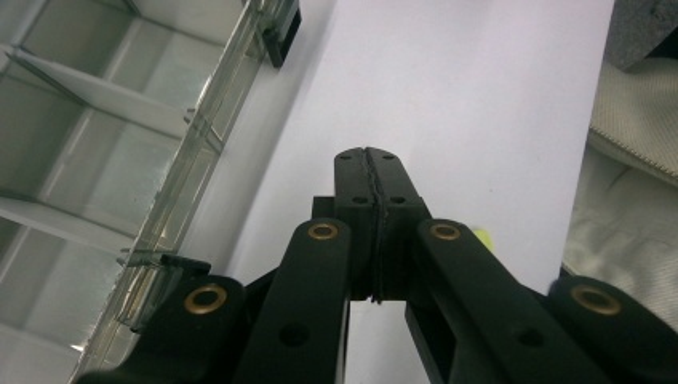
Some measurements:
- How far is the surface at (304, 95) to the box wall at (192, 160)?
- 6.5 centimetres
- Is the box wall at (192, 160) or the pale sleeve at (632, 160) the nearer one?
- the box wall
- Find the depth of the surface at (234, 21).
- 14.2 centimetres
